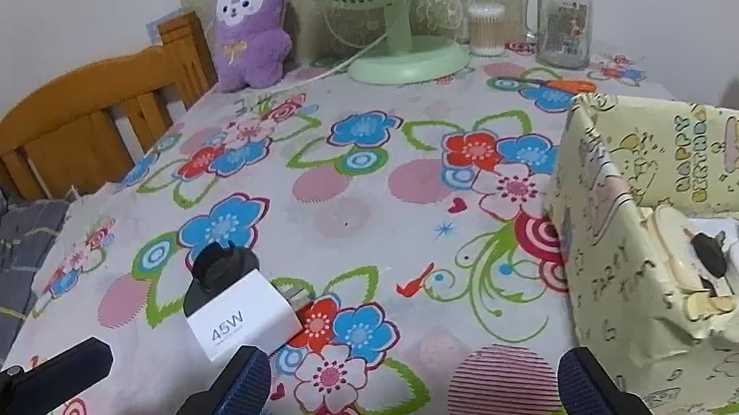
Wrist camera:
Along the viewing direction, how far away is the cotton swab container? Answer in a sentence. That's 517 mm.
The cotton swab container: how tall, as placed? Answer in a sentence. It stands 73 mm high.
